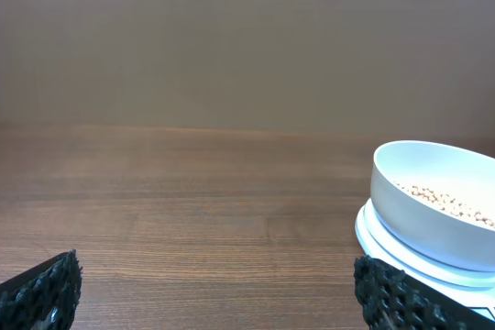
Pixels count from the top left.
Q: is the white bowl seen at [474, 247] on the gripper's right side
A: Yes.
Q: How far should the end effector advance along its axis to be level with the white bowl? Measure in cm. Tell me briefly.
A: Roughly 11.6 cm.
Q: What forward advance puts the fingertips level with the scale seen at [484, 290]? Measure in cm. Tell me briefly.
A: Roughly 12.4 cm ahead of the tips.
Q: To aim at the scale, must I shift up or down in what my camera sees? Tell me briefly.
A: Should be down.
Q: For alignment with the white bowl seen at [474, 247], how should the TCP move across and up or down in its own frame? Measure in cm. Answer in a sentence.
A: Move the gripper 20.3 cm to the right and 9.3 cm down.
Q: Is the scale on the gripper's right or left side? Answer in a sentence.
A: I'm going with right.
